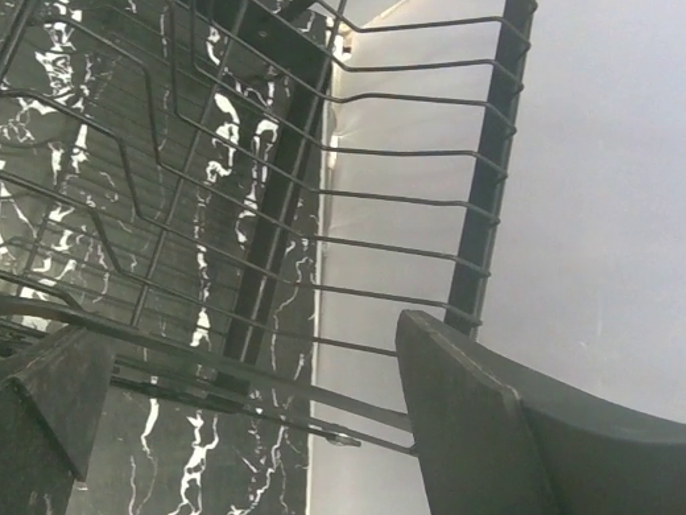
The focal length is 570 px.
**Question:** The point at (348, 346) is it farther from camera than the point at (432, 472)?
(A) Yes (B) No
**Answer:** A

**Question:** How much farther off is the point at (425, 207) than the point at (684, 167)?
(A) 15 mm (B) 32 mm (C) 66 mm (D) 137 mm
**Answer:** D

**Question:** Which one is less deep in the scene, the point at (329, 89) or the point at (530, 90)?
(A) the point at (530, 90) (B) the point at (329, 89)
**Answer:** A

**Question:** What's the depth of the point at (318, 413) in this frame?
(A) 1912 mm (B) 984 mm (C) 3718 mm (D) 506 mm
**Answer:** D

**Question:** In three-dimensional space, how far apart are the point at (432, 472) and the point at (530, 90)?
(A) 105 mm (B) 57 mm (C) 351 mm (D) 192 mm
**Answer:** C

